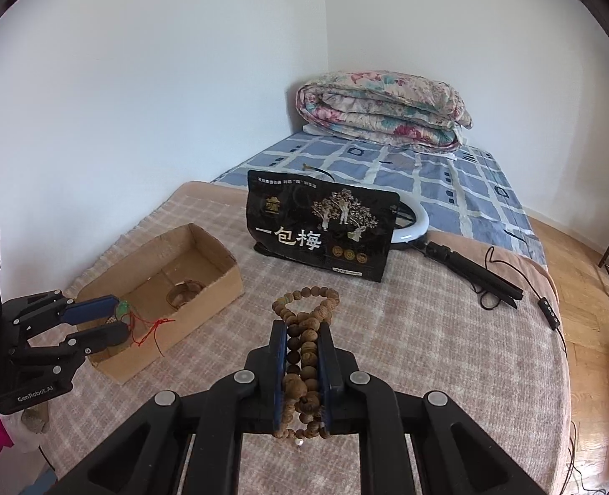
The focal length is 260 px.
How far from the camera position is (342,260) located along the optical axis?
1.288 feet

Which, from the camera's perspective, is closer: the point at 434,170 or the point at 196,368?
the point at 196,368

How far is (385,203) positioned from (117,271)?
17.35 inches

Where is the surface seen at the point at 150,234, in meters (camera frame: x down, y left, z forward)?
(-0.033, 0.355, 0.515)

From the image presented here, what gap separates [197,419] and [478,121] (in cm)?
162.5

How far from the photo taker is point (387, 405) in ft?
0.204

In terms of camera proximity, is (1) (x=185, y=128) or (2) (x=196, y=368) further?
(1) (x=185, y=128)

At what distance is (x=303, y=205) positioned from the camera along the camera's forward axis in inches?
15.15

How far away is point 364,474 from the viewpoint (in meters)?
0.042

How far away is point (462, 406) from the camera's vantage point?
0.226 metres

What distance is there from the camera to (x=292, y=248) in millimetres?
418

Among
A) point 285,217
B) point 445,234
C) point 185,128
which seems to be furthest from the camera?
point 185,128

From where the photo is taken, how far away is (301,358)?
100mm

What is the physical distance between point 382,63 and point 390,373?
149.2 cm

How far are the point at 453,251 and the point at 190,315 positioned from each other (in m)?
0.473

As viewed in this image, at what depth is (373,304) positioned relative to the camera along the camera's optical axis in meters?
0.365

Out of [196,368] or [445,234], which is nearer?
[196,368]

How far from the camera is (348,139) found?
1.039 m

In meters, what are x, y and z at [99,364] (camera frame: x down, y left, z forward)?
(0.139, 0.248, 0.213)

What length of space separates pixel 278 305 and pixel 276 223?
287mm

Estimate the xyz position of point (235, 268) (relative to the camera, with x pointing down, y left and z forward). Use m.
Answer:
(0.029, 0.095, 0.345)

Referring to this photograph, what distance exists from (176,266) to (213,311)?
140 mm

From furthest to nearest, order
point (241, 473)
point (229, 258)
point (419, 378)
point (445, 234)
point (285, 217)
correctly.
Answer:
point (445, 234) → point (285, 217) → point (229, 258) → point (419, 378) → point (241, 473)
